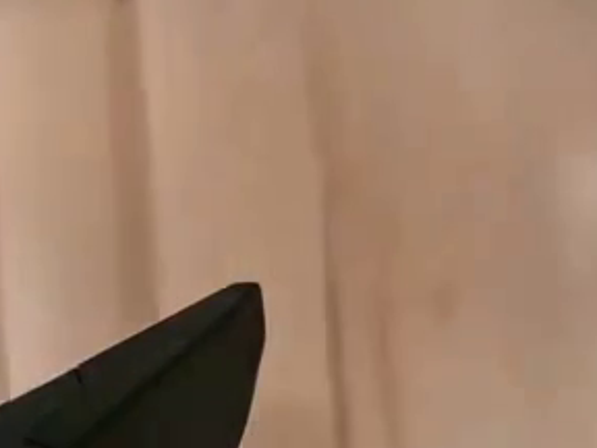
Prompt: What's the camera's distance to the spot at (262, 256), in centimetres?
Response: 17.1 centimetres.

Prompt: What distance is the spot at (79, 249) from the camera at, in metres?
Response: 0.186 metres.

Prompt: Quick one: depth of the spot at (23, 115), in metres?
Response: 0.187 metres.

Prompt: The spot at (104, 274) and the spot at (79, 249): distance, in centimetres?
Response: 0.9 centimetres.

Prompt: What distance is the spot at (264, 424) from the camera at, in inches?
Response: 6.9 inches.

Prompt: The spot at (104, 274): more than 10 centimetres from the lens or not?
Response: Yes.

